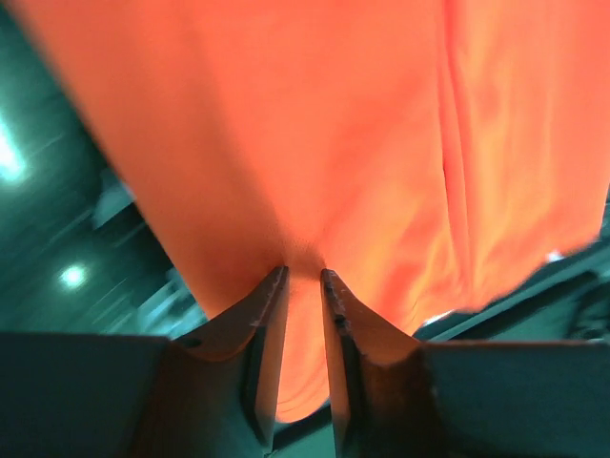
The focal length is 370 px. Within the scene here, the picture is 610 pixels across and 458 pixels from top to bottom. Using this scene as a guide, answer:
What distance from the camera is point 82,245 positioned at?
11.6cm

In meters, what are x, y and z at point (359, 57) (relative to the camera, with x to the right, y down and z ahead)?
(0.017, -0.056, 0.119)

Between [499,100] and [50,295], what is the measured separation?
0.593 feet

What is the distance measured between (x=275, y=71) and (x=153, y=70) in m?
0.035

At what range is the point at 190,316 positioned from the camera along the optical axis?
0.144 meters

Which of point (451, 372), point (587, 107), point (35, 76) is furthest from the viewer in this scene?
point (587, 107)

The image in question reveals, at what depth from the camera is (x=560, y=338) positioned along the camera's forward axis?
11.89 inches

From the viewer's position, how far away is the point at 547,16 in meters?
0.143

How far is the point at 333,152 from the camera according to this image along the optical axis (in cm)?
13.0

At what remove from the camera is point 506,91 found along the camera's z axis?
0.151 meters

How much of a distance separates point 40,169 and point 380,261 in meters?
0.124

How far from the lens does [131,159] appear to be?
10.6 cm

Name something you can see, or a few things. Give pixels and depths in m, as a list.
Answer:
- orange cloth [334,143]: 0.129 m

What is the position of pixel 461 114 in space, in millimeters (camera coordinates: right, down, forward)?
(60, -46, 143)

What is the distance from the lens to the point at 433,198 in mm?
155

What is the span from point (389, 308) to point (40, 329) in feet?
0.452

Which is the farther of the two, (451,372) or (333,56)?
(333,56)

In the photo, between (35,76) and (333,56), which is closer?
(35,76)
